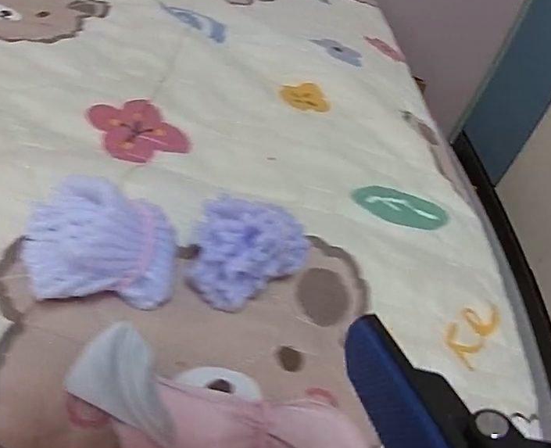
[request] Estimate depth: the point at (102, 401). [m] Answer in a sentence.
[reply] The camera is 0.195 m from the point at (102, 401).
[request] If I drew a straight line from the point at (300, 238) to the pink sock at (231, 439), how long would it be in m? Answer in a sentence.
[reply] The distance is about 0.126 m.
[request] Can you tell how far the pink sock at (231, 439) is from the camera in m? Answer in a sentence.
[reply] The pink sock at (231, 439) sits about 0.195 m away.
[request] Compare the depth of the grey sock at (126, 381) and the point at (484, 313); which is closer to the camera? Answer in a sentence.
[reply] The grey sock at (126, 381) is closest.
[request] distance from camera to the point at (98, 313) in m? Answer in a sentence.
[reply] I'd estimate 0.238 m.
